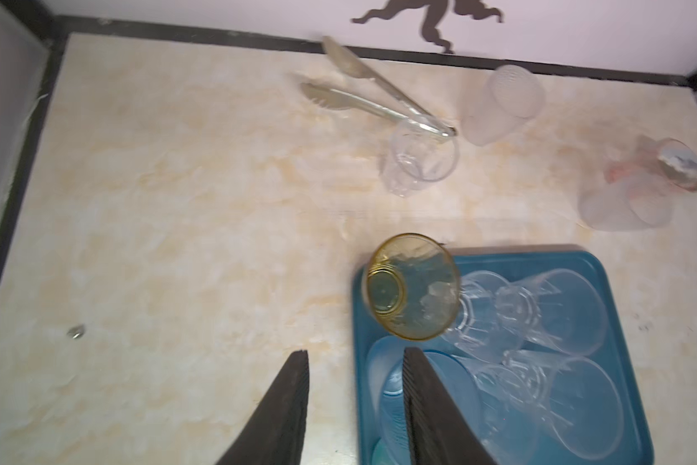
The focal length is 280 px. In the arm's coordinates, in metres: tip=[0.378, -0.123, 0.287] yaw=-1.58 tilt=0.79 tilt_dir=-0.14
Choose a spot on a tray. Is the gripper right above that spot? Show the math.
Tray: at (487, 261)
Going straight down, the gripper lands at: (322, 322)
Error right in the picture ~ 0.227 m
Error up in the picture ~ 0.074 m
Picture right, in the arm's axes = (cos(yaw), sin(yaw)) = (cos(-1.58), sin(-1.58)) = (-0.009, -1.000)
Picture up, in the arm's axes = (-sin(yaw), cos(yaw)) = (1.000, -0.009)
Move = error right * picture right + error up * picture up = 0.227 * (-0.009, -1.000) + 0.074 * (1.000, -0.009) = (0.072, -0.228) m
Target = tip + move = (0.378, -0.123) + (0.072, -0.228) = (0.450, -0.351) m
Distance to move = sqrt(0.072**2 + (-0.228)**2) = 0.239 m
Lined up (within 0.02 m)? 0.239 >= 0.02, so no
